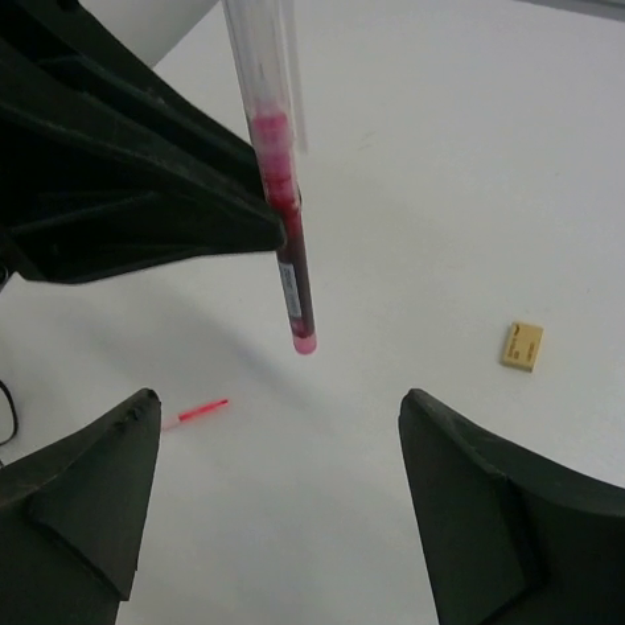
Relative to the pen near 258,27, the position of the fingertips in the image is lower.
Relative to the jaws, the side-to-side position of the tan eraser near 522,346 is 17.4 cm to the right.
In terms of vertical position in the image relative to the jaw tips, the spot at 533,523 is further down.
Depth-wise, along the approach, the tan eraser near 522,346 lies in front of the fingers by 15.3 cm.
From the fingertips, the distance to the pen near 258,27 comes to 9.4 cm.
